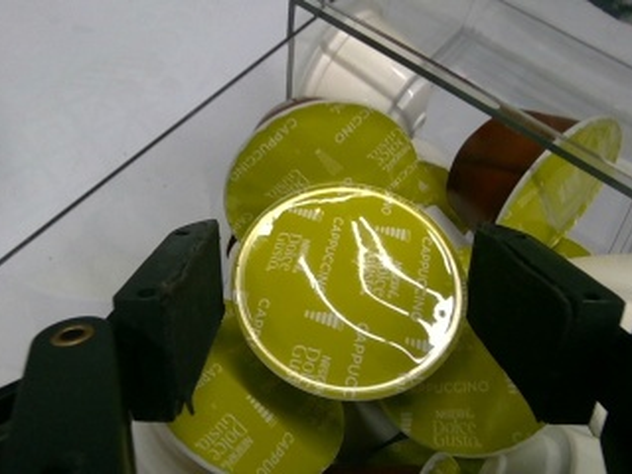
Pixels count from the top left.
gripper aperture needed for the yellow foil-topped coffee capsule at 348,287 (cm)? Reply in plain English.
The yellow foil-topped coffee capsule at 348,287 has a width of 4.6cm.
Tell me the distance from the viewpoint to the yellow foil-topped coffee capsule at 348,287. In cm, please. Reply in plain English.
The distance between the camera and the yellow foil-topped coffee capsule at 348,287 comes out to 8.7cm.
